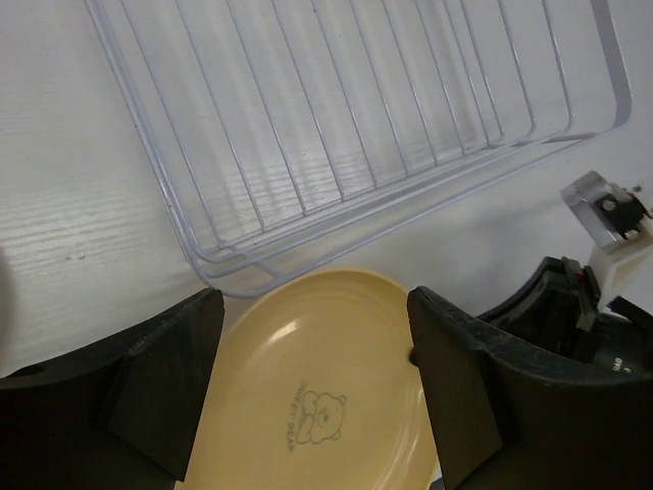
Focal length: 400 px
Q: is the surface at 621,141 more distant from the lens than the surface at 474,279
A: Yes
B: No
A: A
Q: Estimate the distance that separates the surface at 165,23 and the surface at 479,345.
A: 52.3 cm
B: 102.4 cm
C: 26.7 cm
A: C
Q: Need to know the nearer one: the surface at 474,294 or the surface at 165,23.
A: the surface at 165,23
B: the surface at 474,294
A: A
